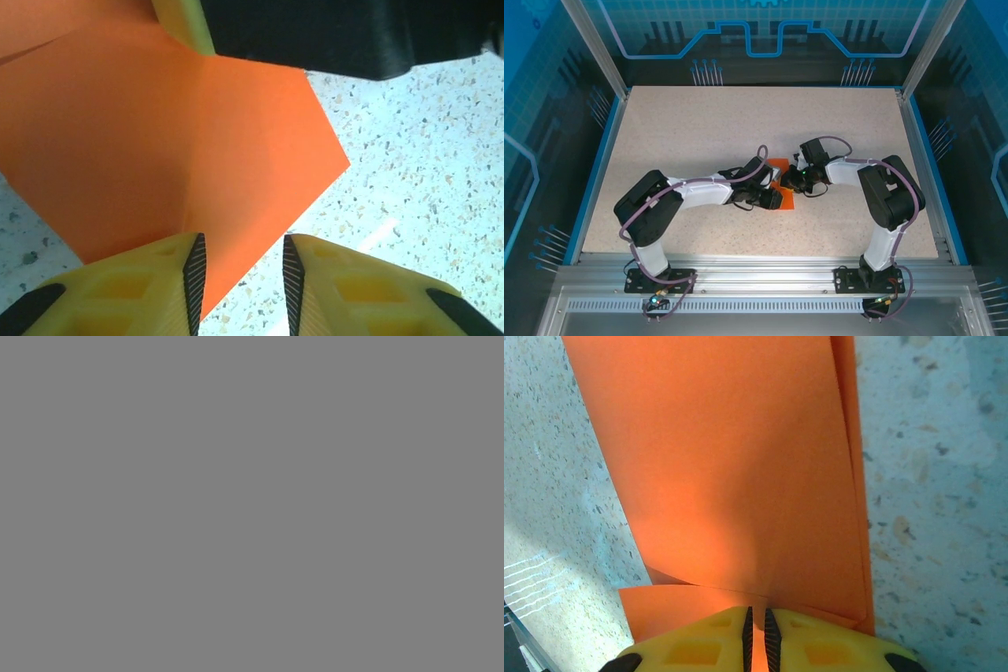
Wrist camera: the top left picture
[request] Which way, and how far, should the hand shift sideways to be centered on the flat sheet @ x=178, y=132? Report lengths in centimetres. Tell me briefly.
[reply] Close to 2.1 cm to the left.
[request] Determine if the end effector, advanced 4 cm along its pointing direction, would still be short of the flat sheet @ x=178, y=132.
[reply] No
